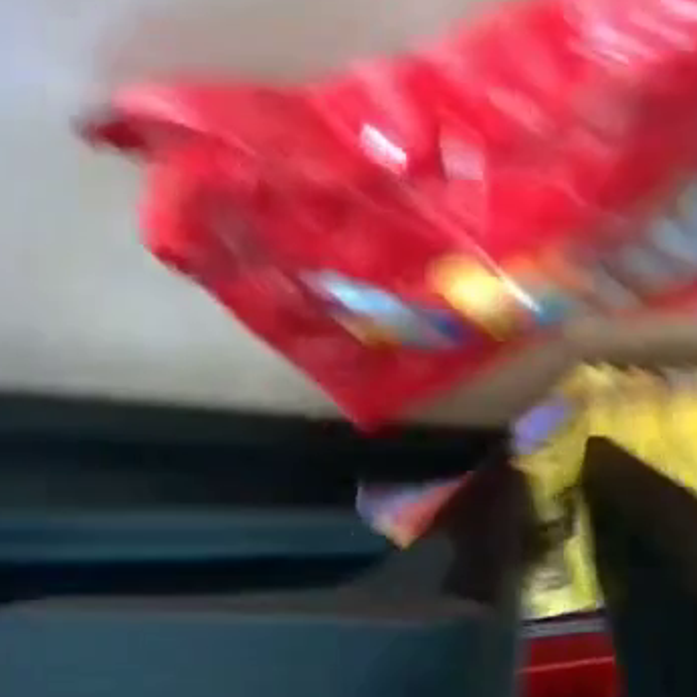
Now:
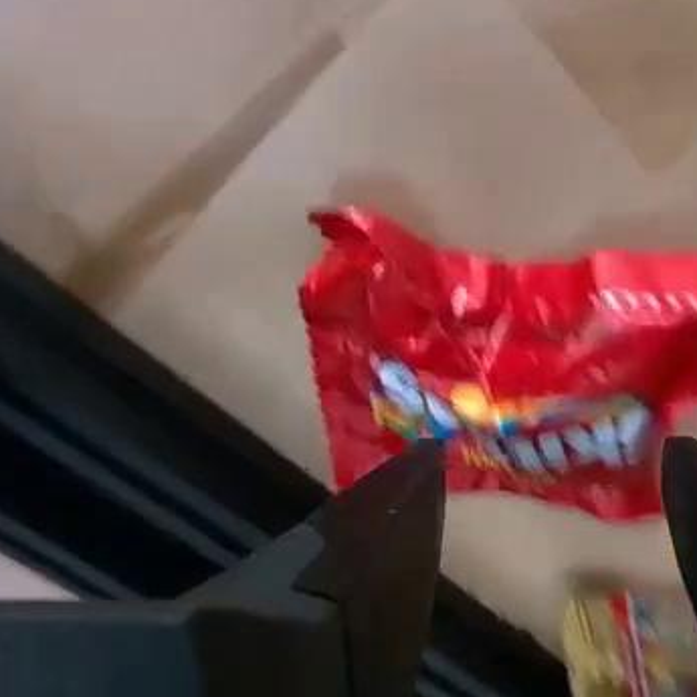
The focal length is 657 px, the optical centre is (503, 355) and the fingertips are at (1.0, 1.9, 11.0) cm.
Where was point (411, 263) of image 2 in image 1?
[277, 132]
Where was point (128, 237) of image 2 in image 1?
out of view
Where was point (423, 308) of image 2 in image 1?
[329, 189]
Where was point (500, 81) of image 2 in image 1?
out of view
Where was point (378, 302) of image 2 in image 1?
[264, 211]
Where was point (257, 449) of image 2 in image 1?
[246, 427]
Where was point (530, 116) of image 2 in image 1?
out of view
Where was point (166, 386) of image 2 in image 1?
[99, 424]
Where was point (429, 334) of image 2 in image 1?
[359, 219]
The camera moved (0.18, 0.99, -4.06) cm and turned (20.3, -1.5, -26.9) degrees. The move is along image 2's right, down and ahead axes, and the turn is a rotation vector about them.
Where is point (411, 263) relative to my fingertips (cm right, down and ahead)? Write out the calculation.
In image 1: (277, 132)
Lens distortion: small
Corrected for the turn = (277, 132) rotated by (-20.3, 1.5, 26.9) degrees = (375, 299)
Shift in x = 375 - 411 = -36 px
Pixels from centre = 375 - 503 = -128 px
Depth = (focal length * move right - pixels from centre * move ahead) / shift = (657 * 0.18 - (-128) * (-4.06)) / (-36) = (118.26 - 519.68) / (-36) = -401.42 / (-36) = 11.2 cm
Right of the camera = (x - centre x) * depth / focal length = (411 - 503) * 11.2 / 657 = -1.6 cm
Down from the camera = (y - centre y) * depth / focal length = (263 - 355) * 11.2 / 657 = -1.6 cm
Offset = (right, down, depth) - fingertips = (-1.6, -1.6, 11.2) - (1.0, 1.9, 11.0) = (-2.6, -3.5, 0.2) cm
Between the fingers? no
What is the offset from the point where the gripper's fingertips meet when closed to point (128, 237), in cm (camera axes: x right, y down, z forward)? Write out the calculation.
In image 1: out of view, so can't triangulate
Depth by eye ~ 13.7 cm
Right of the camera = (x - centre x) * depth / focal length = (128 - 503) * 13.7 / 657 = -7.8 cm
Down from the camera = (y - centre y) * depth / focal length = (237 - 355) * 13.7 / 657 = -2.5 cm
Offset = (right, down, depth) - fingertips = (-7.8, -2.5, 13.7) - (1.0, 1.9, 11.0) = (-8.8, -4.4, 2.7) cm
Between the fingers? no
